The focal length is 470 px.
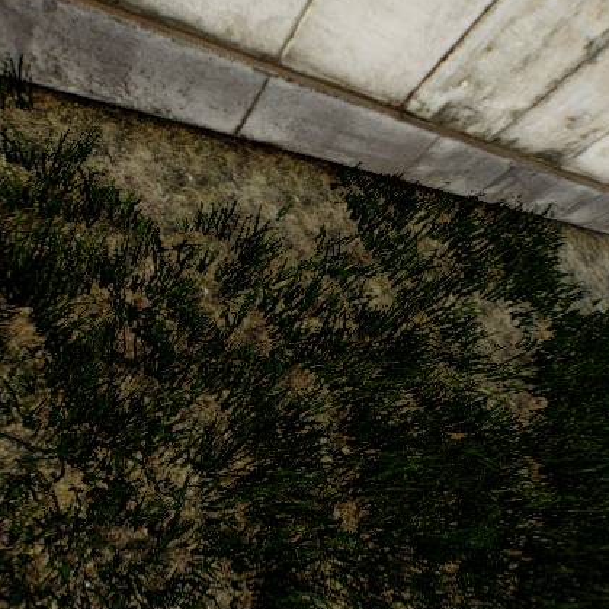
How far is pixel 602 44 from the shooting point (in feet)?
12.9

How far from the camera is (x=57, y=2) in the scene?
2.64 meters

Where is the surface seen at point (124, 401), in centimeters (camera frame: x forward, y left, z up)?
(242, 97, -52)

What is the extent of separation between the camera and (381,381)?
3.36 m

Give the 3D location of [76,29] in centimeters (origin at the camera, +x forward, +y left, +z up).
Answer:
(281, 140, 167)

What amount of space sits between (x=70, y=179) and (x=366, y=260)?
2.55m

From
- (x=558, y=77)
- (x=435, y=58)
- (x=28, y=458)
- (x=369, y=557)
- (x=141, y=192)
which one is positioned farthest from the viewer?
(x=558, y=77)

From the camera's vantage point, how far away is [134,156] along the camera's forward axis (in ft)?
11.3

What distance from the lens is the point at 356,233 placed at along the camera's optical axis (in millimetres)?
4452

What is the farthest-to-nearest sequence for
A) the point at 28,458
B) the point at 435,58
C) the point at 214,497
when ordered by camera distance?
the point at 435,58 > the point at 214,497 > the point at 28,458

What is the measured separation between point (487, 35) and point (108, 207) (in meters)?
3.05

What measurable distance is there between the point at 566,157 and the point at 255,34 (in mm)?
3855

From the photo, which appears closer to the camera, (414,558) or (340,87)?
(414,558)

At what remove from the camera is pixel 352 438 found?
3.39m

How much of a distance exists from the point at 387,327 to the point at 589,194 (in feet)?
12.8

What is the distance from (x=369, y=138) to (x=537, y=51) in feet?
4.64

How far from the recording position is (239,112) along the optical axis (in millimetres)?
3672

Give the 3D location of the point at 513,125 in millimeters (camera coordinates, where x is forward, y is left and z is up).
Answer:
(4624, -1981, 1700)

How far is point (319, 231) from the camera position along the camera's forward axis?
4179 millimetres

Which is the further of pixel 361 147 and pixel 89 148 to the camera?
pixel 361 147

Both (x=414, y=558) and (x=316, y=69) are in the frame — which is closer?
(x=414, y=558)

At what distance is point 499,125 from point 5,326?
4458 mm

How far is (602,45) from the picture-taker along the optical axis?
396 centimetres
